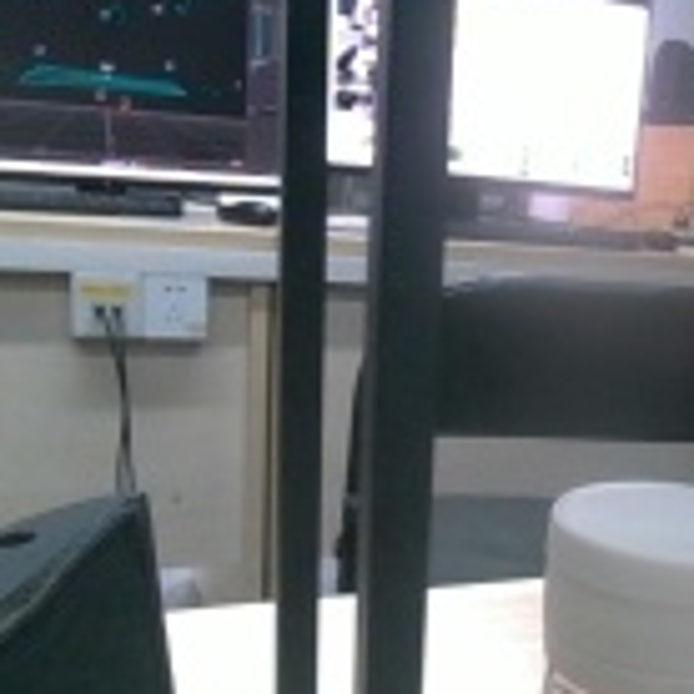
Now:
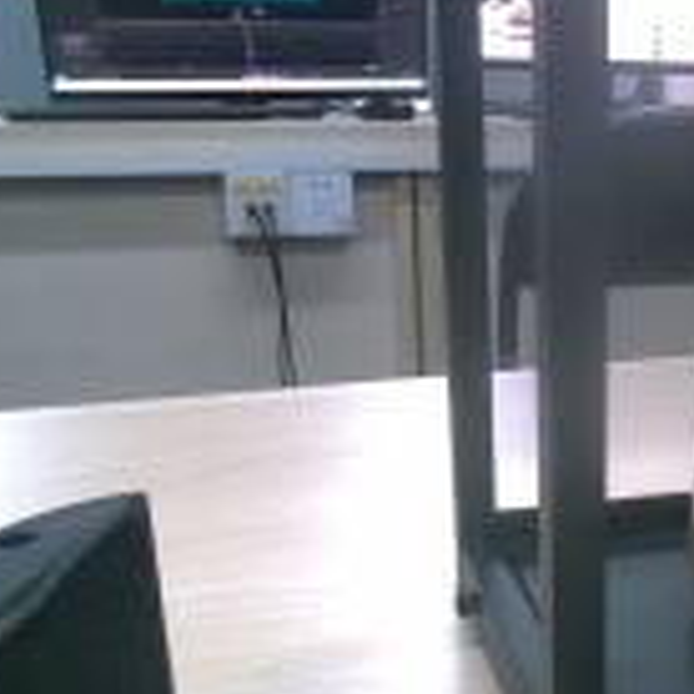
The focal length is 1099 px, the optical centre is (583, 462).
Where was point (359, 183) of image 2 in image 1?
[215, 289]
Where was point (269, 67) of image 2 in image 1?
[128, 156]
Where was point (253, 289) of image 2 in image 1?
[95, 389]
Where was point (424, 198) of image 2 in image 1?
[282, 307]
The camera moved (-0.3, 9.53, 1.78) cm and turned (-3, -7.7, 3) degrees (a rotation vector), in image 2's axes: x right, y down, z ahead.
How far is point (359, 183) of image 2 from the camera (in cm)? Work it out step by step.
Match in image 1: (215, 289)
Lens distortion: small
Corrected for the turn = (215, 289) rotated by (3, 7.7, -3) degrees = (361, 252)
Disparity in y = 252 - 183 = 69 px
Pixels from centre = 252 - 462 = -210 px
Depth = (focal length * move down - pixels from centre * move ahead) / disparity = (1099 * 9.53 - (-210) * 1.78) / 69 = (10473.47 - (-373.8)) / 69 = 10847.27 / 69 = 157.2 cm
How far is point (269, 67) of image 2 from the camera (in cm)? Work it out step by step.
Match in image 1: (128, 156)
Lens distortion: small
Corrected for the turn = (128, 156) rotated by (3, 7.7, -3) degrees = (271, 128)
Disparity in y = 128 - 67 = 61 px
Pixels from centre = 128 - 462 = -334 px
Depth = (focal length * move down - pixels from centre * move ahead) / disparity = (1099 * 9.53 - (-334) * 1.78) / 61 = (10473.47 - (-594.52)) / 61 = 11067.99 / 61 = 181.4 cm
